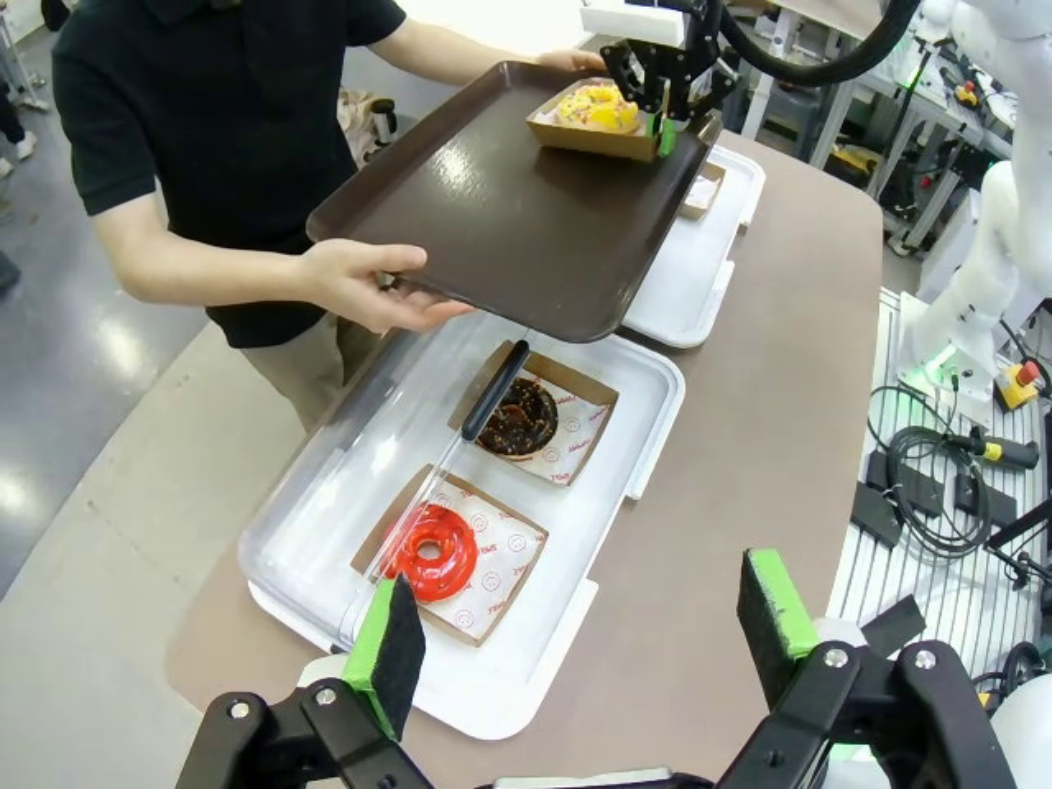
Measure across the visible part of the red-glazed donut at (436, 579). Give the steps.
Actual size ≈ 7.3 cm
Opposite edges: (404, 541), (472, 573)
Size in pixels = √((472 − 404)² + (573 − 541)²) = 75 px
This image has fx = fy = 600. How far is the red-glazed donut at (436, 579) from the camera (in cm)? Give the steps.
Depth = focal length × actual size / size in pixels = 600 × 7.3 / 75 = 58.4 cm
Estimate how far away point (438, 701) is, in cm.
49.1
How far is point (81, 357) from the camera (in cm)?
168.0
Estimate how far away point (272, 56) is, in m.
0.524
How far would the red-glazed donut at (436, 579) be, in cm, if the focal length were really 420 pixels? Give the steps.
Depth = focal length × actual size / size in pixels = 420 × 7.3 / 75 = 40.9 cm
